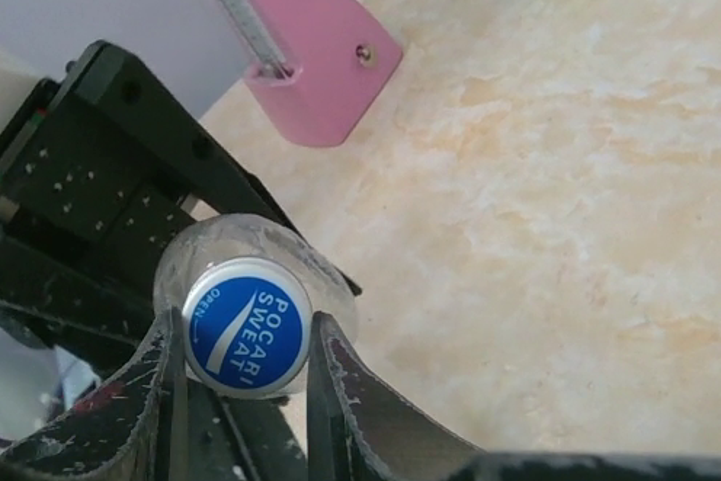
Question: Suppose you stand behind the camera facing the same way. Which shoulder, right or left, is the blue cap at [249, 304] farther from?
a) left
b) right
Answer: b

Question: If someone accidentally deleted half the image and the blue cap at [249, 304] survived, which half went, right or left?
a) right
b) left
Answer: a

